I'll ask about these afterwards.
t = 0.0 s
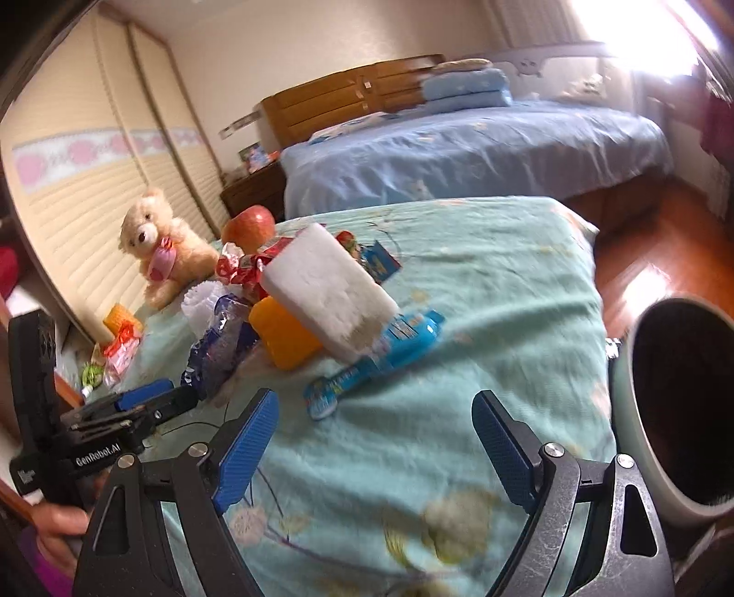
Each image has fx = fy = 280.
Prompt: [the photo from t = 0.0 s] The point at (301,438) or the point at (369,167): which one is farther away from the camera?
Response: the point at (369,167)

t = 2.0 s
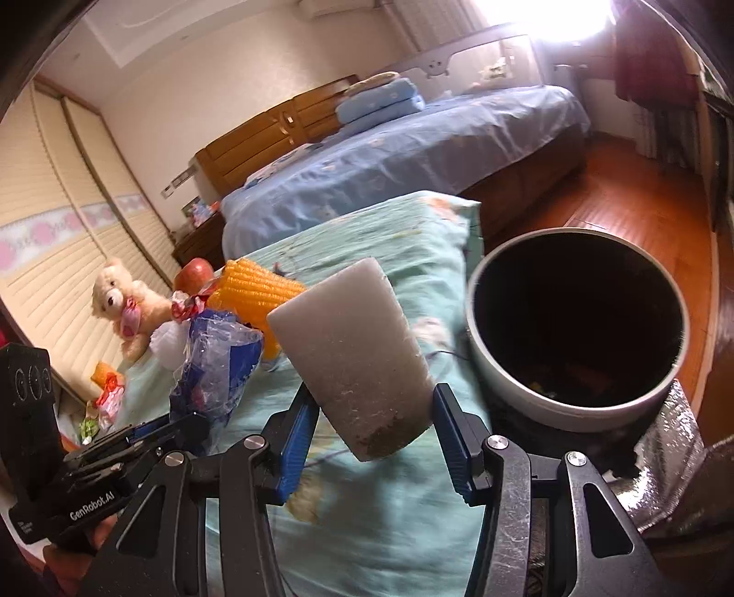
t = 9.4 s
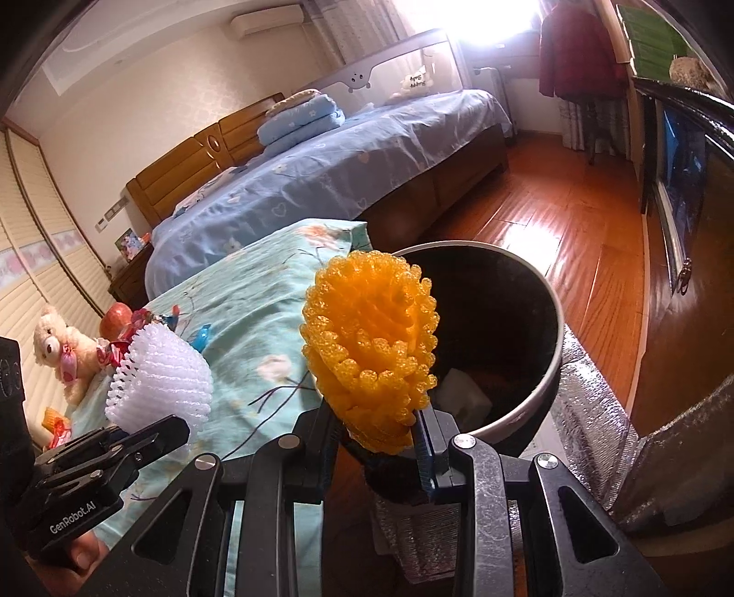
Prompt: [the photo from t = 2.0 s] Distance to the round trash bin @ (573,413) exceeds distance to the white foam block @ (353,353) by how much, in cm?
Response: 2.4 cm

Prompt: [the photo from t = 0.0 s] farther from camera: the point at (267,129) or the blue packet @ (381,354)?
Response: the point at (267,129)

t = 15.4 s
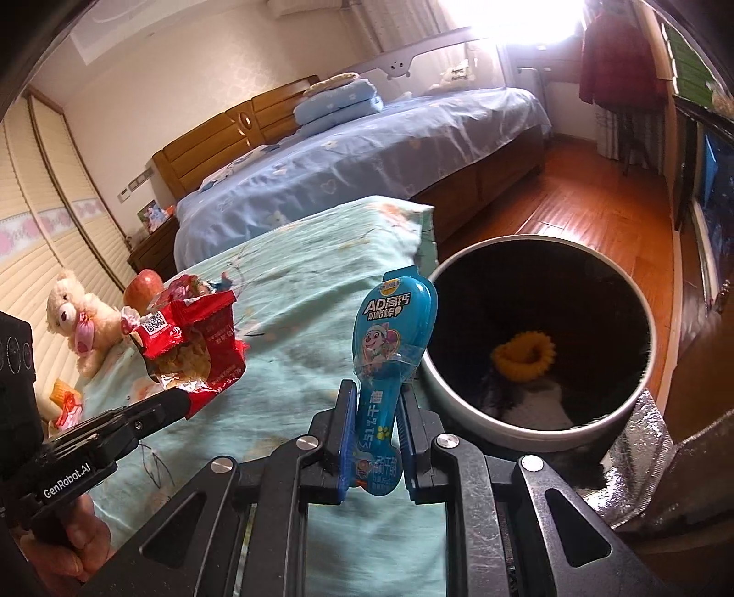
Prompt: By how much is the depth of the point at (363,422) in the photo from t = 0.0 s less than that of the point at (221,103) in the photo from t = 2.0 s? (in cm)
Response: 159.7 cm

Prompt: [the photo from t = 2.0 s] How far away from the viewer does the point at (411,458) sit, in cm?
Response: 13.4 cm

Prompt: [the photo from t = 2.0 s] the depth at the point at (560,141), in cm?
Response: 91.7 cm

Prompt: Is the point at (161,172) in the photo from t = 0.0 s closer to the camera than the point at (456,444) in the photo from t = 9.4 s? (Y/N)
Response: N

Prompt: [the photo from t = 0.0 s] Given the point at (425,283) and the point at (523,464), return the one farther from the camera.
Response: the point at (425,283)

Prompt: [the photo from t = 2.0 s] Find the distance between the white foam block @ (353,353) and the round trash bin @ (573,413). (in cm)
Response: 13.2 cm

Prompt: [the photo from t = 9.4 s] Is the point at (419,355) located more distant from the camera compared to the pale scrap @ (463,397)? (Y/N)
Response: N

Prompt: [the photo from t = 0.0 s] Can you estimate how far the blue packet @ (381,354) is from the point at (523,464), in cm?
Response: 11.3 cm

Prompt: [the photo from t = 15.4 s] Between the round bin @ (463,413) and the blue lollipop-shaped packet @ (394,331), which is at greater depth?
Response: the round bin

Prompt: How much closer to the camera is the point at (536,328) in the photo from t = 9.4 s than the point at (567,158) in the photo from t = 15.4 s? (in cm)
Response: 115.3 cm

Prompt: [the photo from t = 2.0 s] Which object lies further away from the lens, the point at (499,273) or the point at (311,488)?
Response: the point at (499,273)

